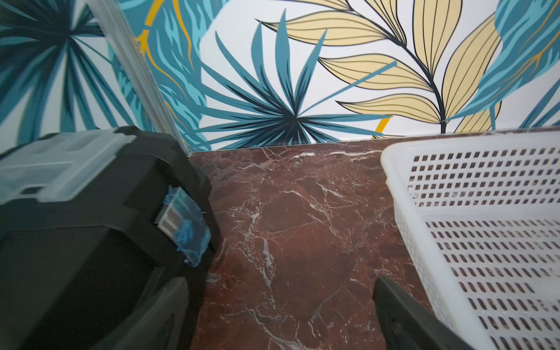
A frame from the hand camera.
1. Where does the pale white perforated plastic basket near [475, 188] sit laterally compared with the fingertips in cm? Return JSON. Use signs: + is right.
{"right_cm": 27.0}
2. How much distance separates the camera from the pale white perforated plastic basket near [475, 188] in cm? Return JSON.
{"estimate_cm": 27.0}
